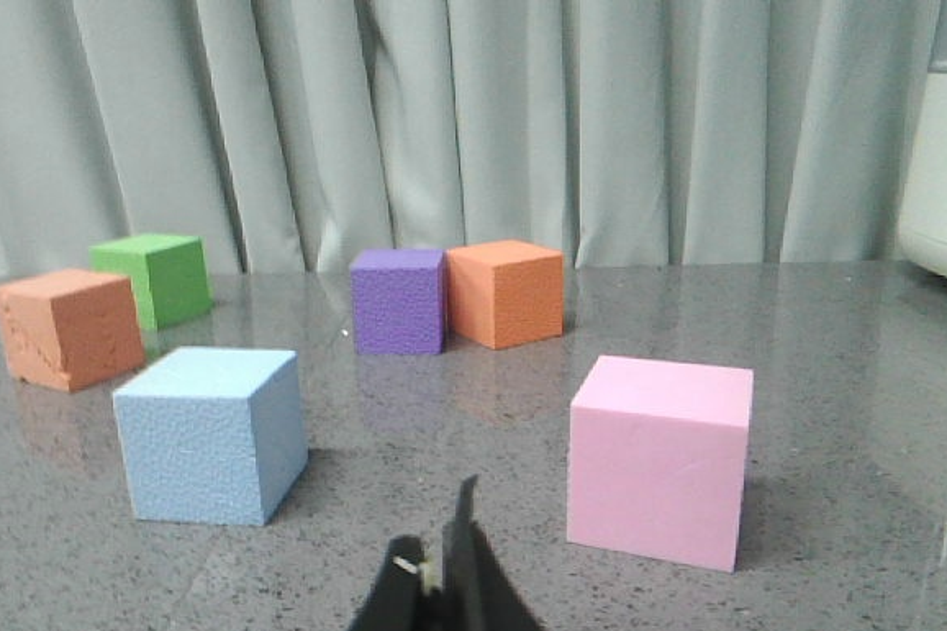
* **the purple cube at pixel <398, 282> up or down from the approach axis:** down
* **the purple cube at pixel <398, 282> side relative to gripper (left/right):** left
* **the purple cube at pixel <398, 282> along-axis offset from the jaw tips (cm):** 42
